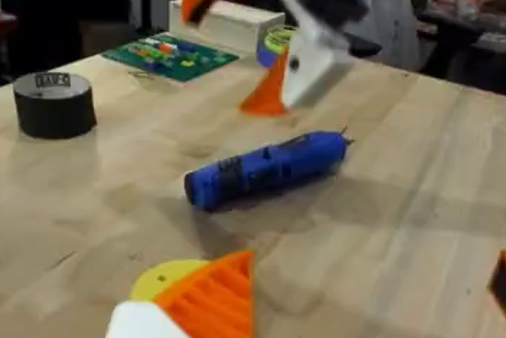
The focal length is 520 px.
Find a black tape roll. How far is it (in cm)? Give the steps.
Position in the image: (55, 104)
Endpoints: (16, 109), (93, 100)
Size in pixels = sqrt((93 - 16)^2 + (109 - 100)^2) = 78 px
Real size ≈ 8.4 cm
Depth = focal length * real size / size in pixels = 520 * 8.4 / 78 = 56.0 cm
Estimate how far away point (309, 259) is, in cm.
46.9
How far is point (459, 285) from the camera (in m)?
0.460
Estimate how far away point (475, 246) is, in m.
0.512
